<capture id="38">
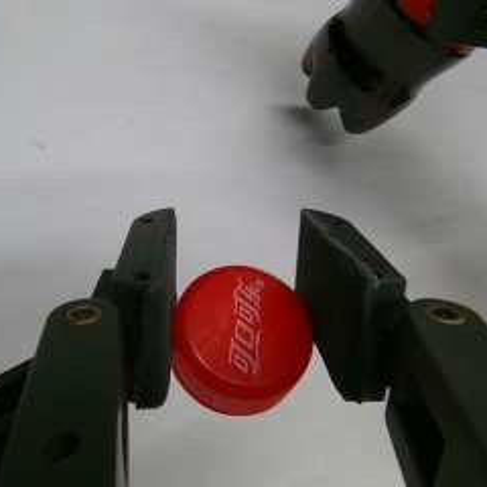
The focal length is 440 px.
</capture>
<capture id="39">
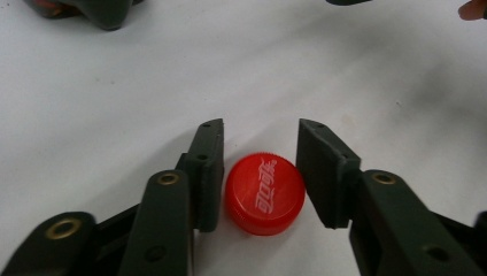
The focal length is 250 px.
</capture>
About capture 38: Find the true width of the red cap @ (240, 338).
Approx. 0.029 m.
